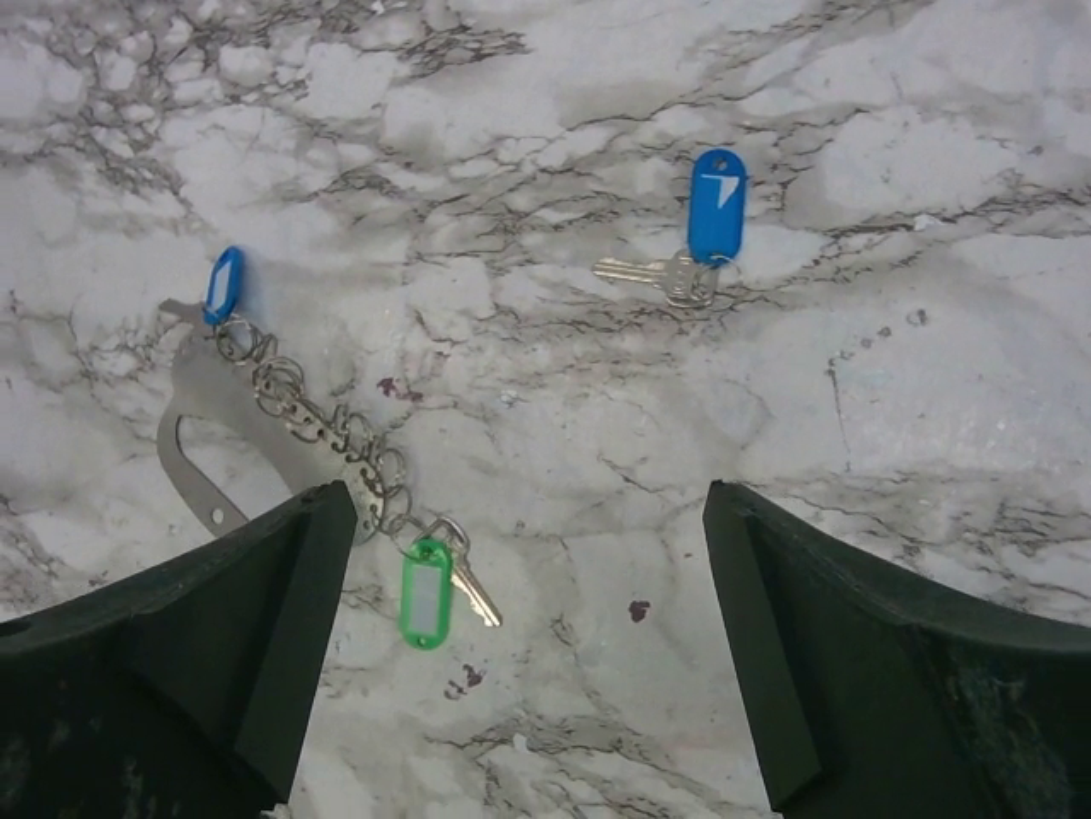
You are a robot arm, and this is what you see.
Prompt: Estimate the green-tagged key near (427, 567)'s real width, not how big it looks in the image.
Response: 2.2 centimetres

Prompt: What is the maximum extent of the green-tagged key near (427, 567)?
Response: 4.8 centimetres

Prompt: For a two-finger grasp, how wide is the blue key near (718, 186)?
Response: 2.1 centimetres

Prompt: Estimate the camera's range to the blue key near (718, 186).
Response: 27.2 centimetres

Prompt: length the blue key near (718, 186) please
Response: 4.9 centimetres

